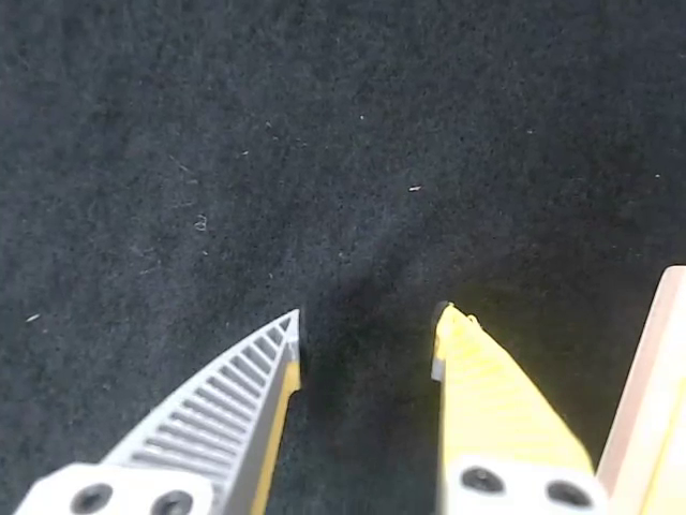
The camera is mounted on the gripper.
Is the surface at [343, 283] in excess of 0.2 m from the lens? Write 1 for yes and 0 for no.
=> 0
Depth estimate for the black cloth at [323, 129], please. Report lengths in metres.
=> 0.150 m
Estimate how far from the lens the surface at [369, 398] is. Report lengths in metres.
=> 0.145 m
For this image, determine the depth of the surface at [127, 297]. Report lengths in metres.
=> 0.143 m
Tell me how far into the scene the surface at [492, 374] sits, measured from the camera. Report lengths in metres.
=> 0.100 m
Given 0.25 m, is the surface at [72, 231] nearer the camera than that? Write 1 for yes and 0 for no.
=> 1
